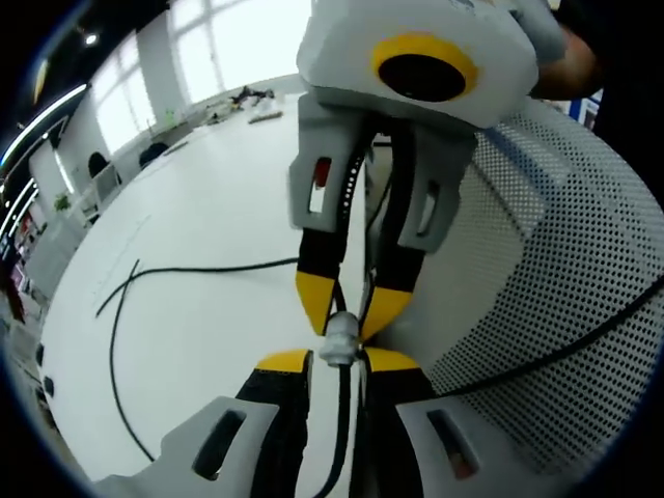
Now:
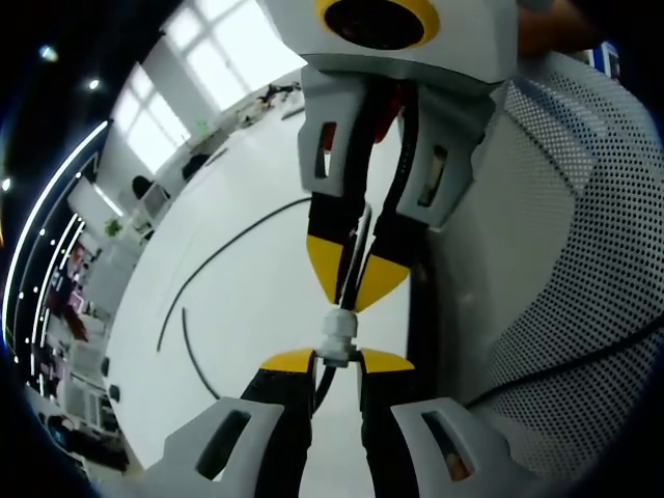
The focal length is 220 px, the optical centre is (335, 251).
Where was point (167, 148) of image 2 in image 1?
[130, 130]
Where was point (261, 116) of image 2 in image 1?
[229, 117]
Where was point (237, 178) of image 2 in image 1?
[191, 176]
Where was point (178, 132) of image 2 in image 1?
[145, 116]
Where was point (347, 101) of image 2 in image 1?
moved
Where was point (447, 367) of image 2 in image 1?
hidden
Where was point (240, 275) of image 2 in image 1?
[180, 277]
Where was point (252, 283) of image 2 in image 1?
[193, 287]
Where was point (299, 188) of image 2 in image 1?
[252, 197]
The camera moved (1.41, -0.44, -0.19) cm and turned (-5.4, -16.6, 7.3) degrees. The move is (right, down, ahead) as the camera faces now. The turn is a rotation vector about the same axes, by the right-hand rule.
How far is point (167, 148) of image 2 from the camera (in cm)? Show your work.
Same point in image 1: (130, 130)
Lens distortion: too large to triangulate
Estimated depth ≈ 229.9 cm
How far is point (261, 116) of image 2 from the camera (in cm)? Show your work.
Same point in image 1: (229, 117)
Lens distortion: too large to triangulate
Estimated depth ≈ 119.0 cm
